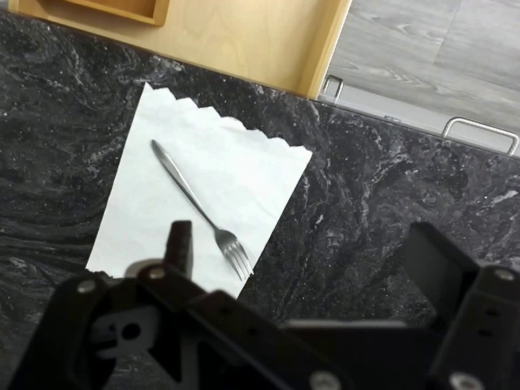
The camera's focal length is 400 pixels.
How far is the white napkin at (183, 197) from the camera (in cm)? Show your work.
Real size: about 19.5 cm
Edges: (116, 175), (273, 227)
Size in the image = sqrt((273 - 116)^2 + (227 - 175)^2) = 165 px
Depth = focal length * real size / size in the image = 400 * 19.5 / 165 = 47.3 cm
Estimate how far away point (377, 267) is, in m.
0.499
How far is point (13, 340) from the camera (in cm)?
55.4
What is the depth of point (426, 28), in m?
1.191
